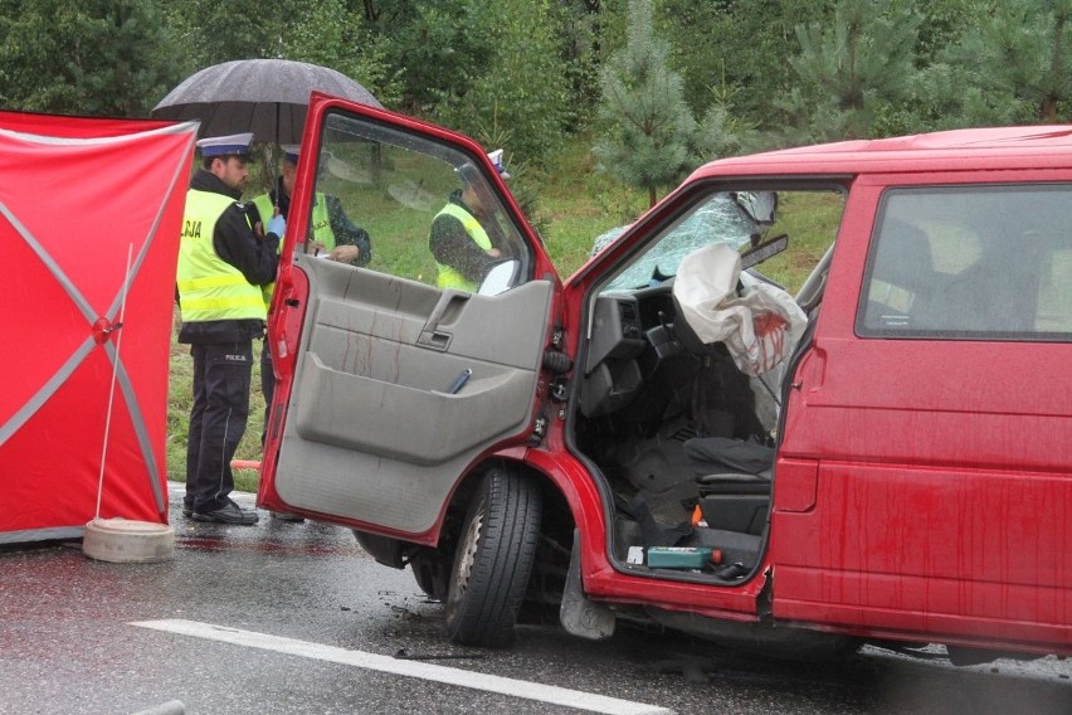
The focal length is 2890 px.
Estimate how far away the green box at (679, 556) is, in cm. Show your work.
Edges: (647, 557), (711, 559)
Physical span ~ 21.3 cm
Apparent span = sqrt((711 - 647)**2 + (559 - 557)**2) = 64 px
Depth = focal length * physical span / apparent span = 2890 * 21.3 / 64 = 961.8 cm
